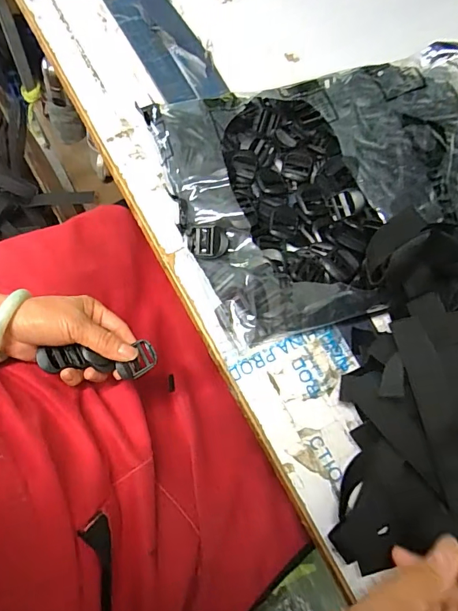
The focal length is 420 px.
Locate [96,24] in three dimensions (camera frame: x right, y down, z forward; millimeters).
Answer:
(-164, -345, 493)

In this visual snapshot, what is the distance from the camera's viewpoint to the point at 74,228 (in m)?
0.48

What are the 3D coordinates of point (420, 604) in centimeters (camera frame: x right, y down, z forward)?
(11.4, 18.1, 27.6)

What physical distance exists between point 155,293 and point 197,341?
8.5cm

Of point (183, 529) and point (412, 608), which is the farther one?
point (183, 529)

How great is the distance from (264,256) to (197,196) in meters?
0.09

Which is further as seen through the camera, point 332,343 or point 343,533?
point 332,343

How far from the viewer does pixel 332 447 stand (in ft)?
1.33

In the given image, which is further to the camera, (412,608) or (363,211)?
(363,211)

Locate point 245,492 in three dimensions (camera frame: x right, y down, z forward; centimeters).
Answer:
(1.4, 19.1, 44.0)

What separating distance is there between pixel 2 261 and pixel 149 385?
223 mm

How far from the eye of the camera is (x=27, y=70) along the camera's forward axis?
1.00 metres

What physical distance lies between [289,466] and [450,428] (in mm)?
137

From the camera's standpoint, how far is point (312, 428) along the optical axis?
40.7 centimetres

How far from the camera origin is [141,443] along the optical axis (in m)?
0.40

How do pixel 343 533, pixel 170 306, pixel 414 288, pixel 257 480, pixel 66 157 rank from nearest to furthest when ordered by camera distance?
pixel 343 533 < pixel 414 288 < pixel 257 480 < pixel 170 306 < pixel 66 157

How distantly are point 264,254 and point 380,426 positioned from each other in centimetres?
18.4

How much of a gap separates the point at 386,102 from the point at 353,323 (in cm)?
23.4

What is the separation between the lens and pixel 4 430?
28.5 centimetres

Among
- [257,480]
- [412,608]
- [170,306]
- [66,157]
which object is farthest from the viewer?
[66,157]

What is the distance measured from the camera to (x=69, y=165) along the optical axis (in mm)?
1027

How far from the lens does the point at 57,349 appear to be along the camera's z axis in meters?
0.38

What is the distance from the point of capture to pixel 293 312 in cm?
40.4
